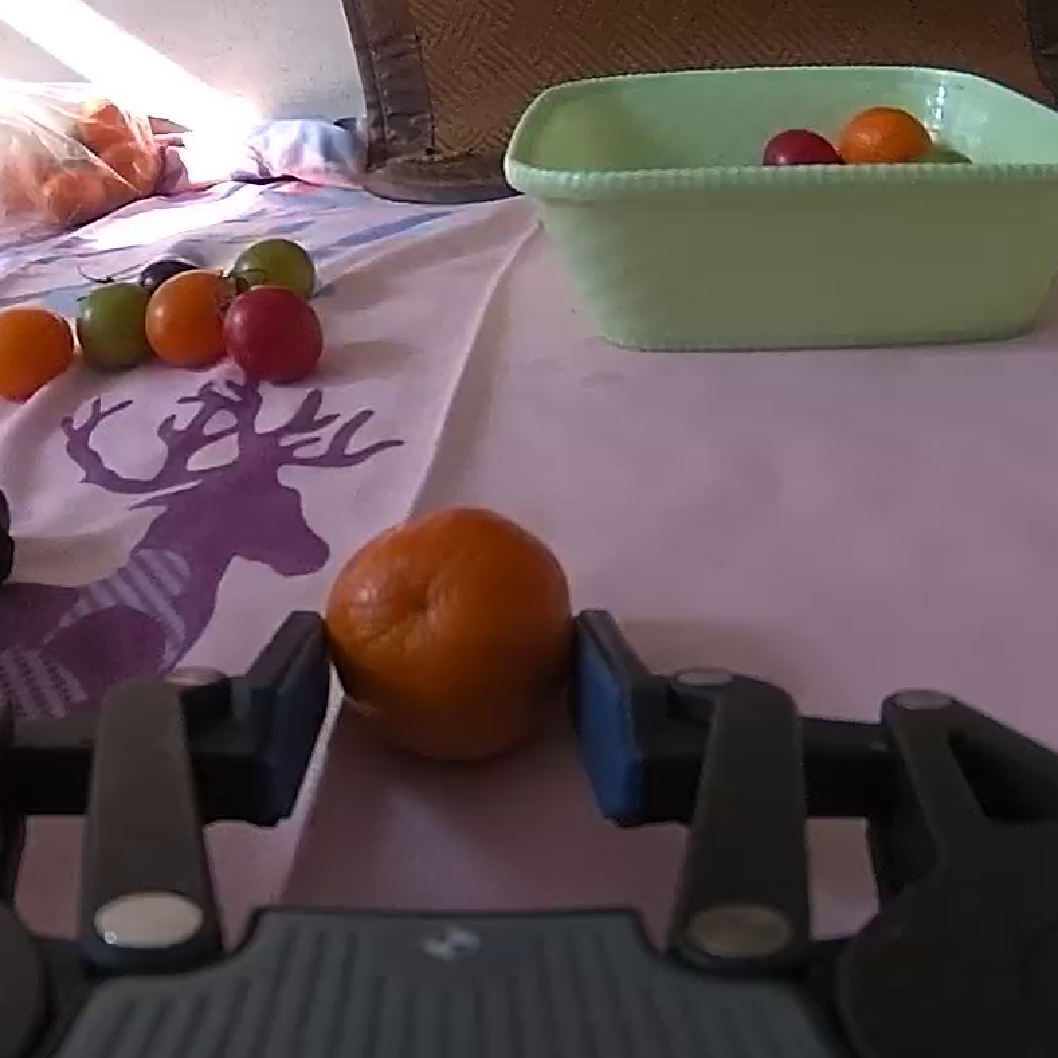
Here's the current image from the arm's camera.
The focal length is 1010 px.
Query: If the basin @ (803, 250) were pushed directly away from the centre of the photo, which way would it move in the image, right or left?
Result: right
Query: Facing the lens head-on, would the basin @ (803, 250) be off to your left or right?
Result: left
